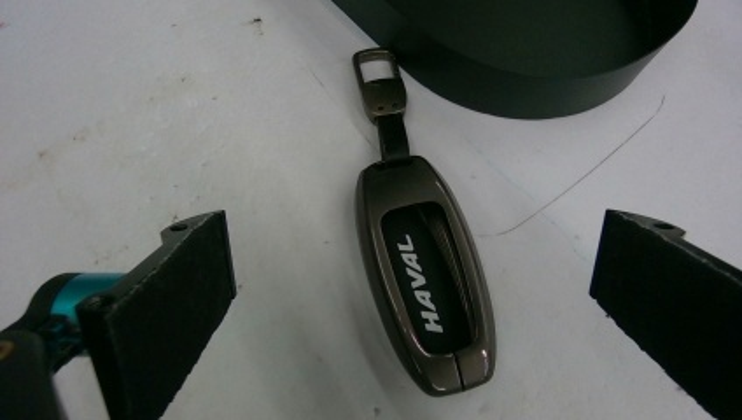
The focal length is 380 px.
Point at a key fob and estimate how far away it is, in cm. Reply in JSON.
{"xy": [420, 259], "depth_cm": 13.8}
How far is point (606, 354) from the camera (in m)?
0.141
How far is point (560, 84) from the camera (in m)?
0.155
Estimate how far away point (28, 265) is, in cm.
15.1
